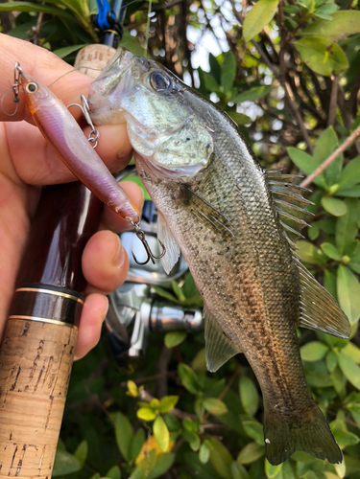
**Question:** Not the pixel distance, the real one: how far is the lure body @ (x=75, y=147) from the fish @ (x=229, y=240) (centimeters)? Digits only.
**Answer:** 6.1

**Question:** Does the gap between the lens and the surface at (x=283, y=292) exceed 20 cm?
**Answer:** no

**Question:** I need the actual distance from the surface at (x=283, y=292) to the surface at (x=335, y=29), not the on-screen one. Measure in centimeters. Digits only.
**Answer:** 12.9

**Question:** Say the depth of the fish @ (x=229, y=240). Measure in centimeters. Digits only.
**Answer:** 15.0

